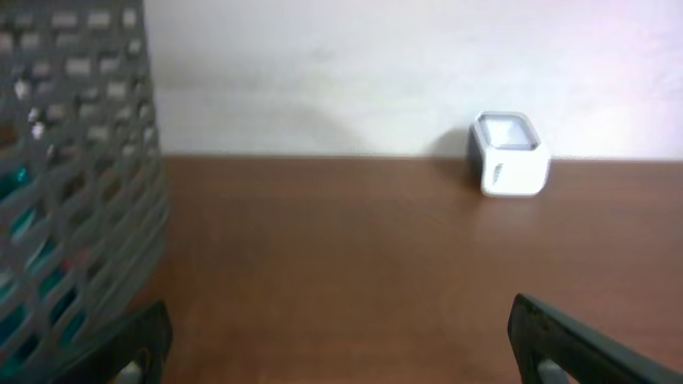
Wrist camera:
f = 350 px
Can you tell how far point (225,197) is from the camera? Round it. 50 centimeters.
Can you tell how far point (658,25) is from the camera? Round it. 52 centimeters.
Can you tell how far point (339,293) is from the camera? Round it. 34 centimeters.
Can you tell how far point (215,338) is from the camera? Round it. 29 centimeters.
